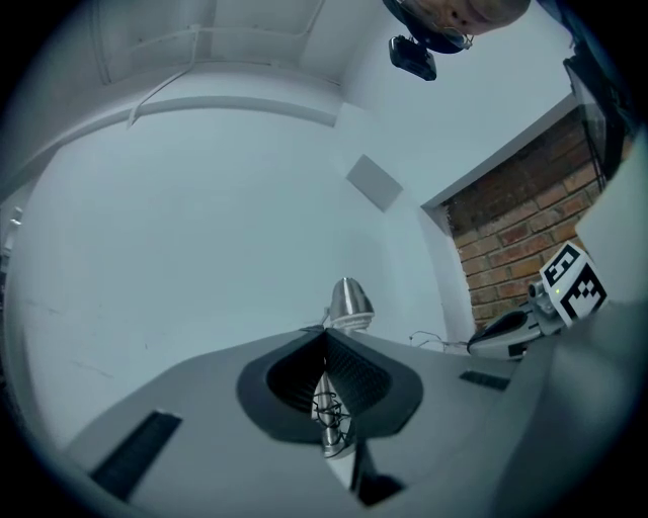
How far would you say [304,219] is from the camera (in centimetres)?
50.1

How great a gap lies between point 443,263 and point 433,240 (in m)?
0.092

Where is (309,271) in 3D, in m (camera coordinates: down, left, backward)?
(0.047, 0.042, -0.449)

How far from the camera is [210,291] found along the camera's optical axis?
0.333 meters

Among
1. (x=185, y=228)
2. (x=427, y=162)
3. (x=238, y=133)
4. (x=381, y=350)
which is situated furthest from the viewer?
(x=238, y=133)

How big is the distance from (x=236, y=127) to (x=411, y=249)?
93.5 centimetres

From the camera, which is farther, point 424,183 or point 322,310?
point 424,183

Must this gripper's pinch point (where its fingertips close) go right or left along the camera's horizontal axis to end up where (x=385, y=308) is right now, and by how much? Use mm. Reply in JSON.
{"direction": "right", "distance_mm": 210}

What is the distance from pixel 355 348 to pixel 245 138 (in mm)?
815

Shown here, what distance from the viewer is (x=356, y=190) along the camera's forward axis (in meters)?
0.643

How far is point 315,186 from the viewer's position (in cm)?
56.7

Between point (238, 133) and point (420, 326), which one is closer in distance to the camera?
point (420, 326)

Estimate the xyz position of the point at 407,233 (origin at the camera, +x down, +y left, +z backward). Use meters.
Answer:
(-0.087, -0.320, -0.535)

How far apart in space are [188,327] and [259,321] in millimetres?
184

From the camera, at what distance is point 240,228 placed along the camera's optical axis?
0.413 m

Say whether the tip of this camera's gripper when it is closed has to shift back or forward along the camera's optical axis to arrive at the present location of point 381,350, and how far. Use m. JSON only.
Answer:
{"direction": "back", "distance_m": 0.043}

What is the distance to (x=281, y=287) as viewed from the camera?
40.5 cm

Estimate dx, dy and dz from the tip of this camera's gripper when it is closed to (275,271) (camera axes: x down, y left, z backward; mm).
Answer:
(-10, 140, -303)

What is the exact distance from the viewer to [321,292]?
0.441 metres

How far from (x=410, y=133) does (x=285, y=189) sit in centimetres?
59.6

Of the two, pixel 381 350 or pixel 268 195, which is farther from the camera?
pixel 268 195

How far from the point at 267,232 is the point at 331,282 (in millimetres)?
248

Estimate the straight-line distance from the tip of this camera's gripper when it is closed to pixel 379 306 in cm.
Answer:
44.3

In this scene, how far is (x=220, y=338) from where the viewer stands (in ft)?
1.005

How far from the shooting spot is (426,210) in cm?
53.4

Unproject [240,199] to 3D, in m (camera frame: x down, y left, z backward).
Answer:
(-0.181, 0.266, -0.440)

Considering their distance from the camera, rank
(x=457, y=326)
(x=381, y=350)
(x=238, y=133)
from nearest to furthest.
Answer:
(x=381, y=350) < (x=457, y=326) < (x=238, y=133)
